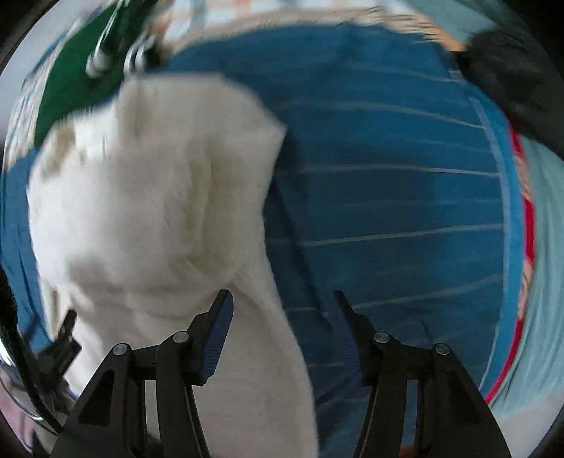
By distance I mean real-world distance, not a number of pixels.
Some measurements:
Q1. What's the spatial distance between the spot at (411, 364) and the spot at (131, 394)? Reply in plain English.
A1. They're about 4.1 in apart.

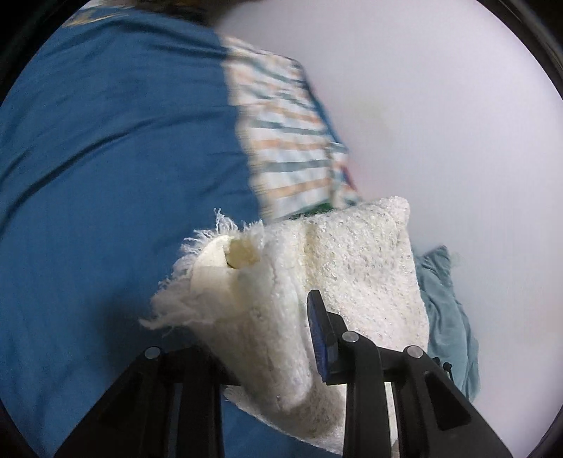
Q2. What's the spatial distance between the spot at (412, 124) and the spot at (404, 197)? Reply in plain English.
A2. They're about 15.0 in apart.

